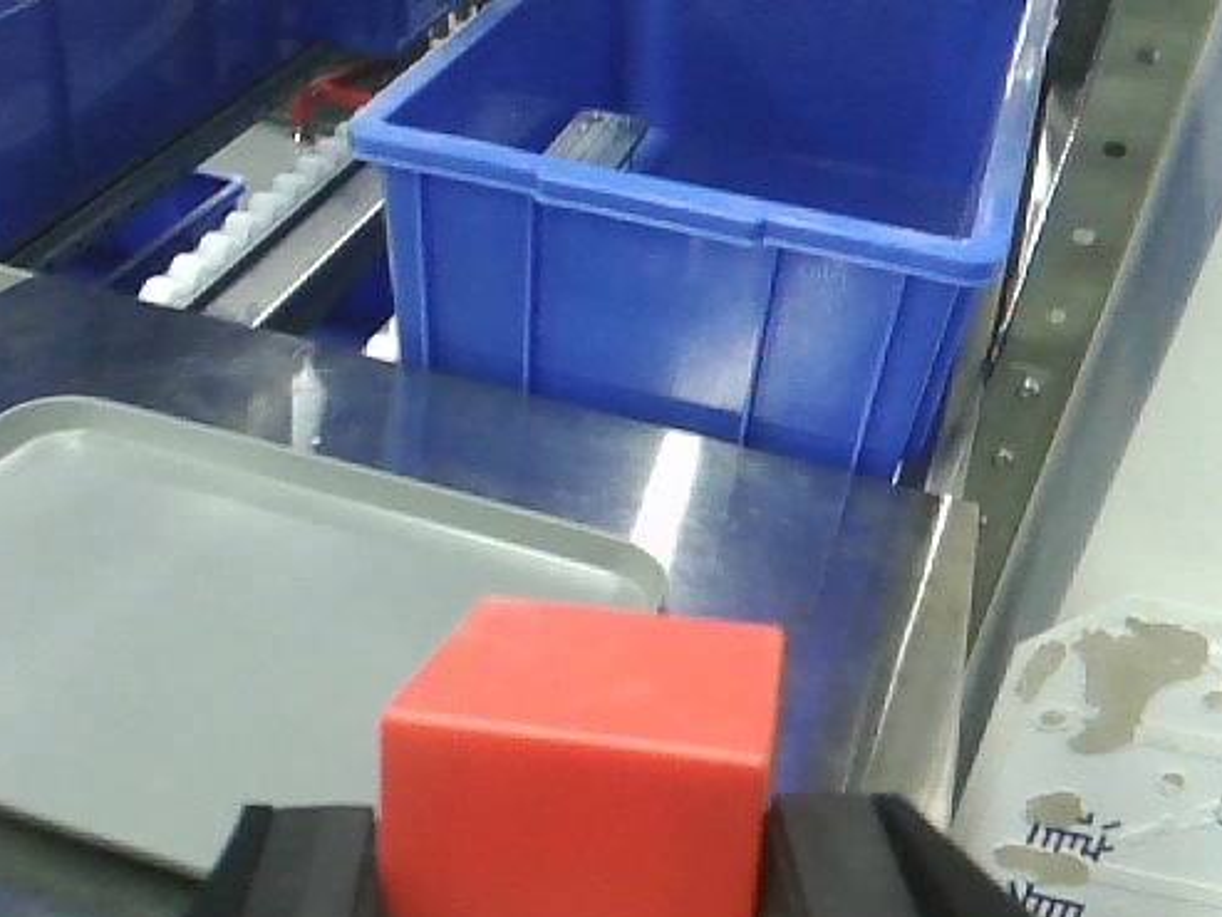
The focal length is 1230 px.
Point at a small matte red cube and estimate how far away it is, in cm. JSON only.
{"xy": [578, 754], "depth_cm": 10.6}
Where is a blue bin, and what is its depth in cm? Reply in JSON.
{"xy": [764, 283], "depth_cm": 62.7}
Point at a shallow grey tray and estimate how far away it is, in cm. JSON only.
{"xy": [120, 625], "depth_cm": 51.1}
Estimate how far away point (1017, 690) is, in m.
0.937
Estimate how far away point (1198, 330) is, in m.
0.769
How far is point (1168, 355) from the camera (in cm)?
78.1
